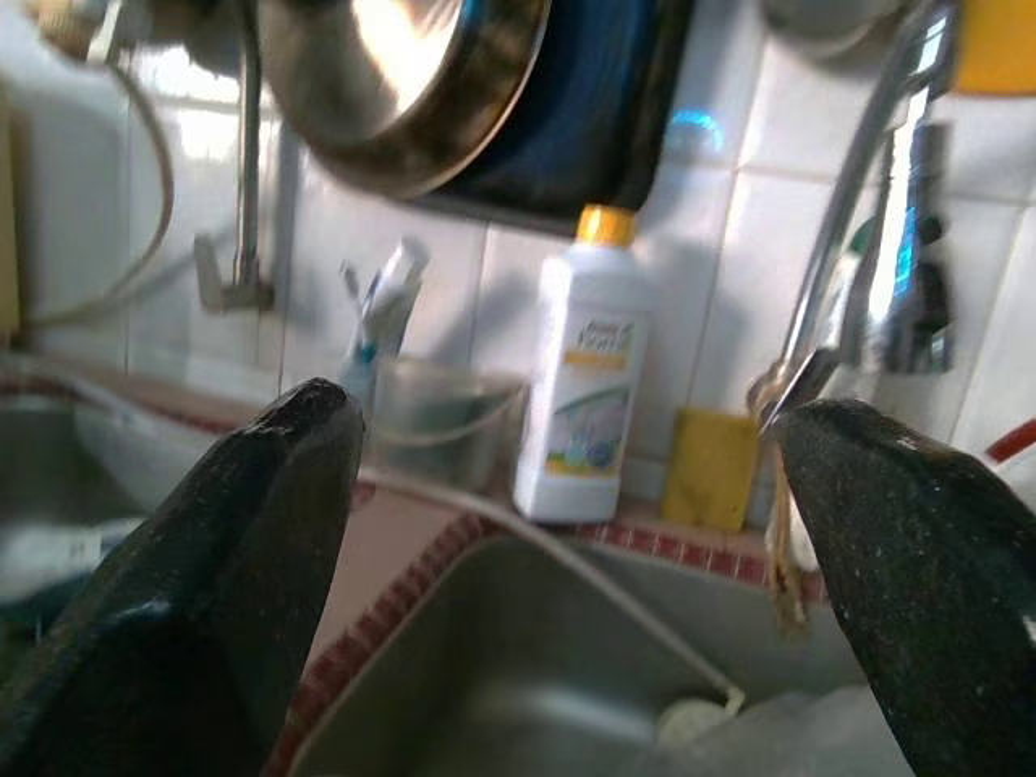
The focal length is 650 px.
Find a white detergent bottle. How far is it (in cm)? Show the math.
Location: (581, 381)
Endpoints: (568, 523), (608, 212)
Span in pixels = sqrt((608 - 568)^2 + (523 - 212)^2) = 314 px
True span ≈ 22.1 cm
Depth = focal length * true span / span in pixels = 650 * 22.1 / 314 = 45.7 cm
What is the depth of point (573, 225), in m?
0.499
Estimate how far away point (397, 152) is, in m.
0.485
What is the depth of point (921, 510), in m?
0.070
